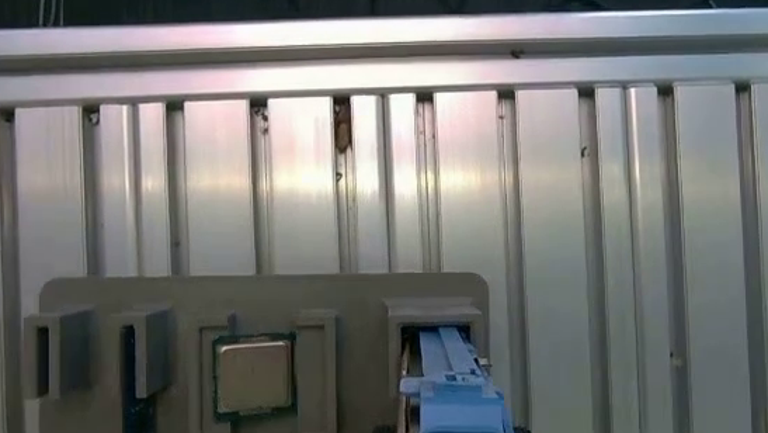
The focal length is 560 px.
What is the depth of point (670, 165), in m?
0.277
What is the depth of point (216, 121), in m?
0.267
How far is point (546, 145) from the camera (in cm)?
27.3
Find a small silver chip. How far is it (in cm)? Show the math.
Position in the image: (253, 371)
Endpoints: (215, 377), (291, 377)
Apparent span = 291 - 215 = 76 px
True span: about 3.3 cm
Distance from the camera = focal length * true span / apparent span = 560 * 3.3 / 76 = 24.3 cm
